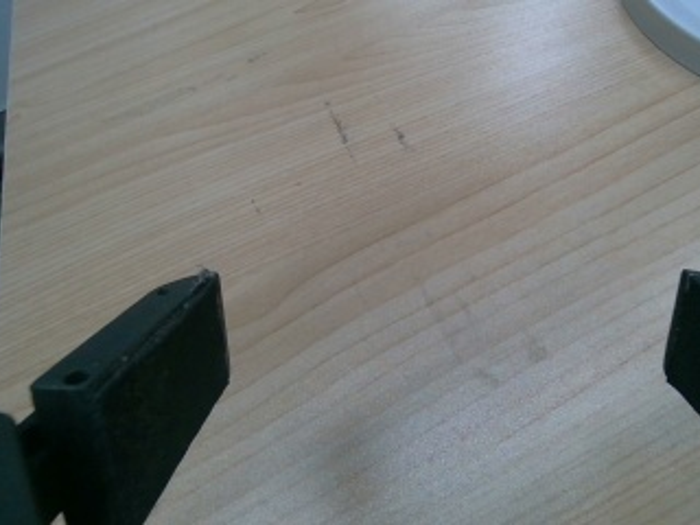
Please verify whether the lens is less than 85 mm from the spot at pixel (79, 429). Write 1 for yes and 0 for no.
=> 1
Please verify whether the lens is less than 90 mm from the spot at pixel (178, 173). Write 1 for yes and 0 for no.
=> 0
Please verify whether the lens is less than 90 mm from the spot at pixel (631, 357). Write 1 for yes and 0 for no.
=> 0
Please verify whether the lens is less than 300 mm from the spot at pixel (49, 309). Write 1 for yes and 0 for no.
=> 1
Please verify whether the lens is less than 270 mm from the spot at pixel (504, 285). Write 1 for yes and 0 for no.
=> 1
